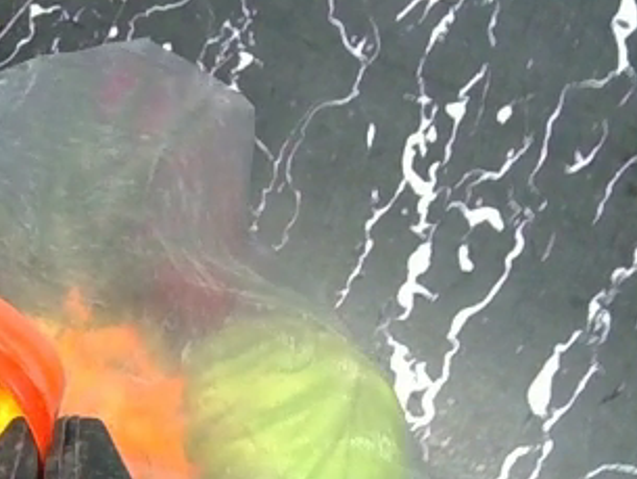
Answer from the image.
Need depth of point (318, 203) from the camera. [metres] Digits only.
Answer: 0.425
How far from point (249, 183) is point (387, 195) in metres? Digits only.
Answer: 0.062
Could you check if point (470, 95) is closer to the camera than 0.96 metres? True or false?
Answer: true
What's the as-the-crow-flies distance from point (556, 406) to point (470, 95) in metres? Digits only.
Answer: 0.143
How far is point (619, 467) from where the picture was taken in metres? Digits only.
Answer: 0.418
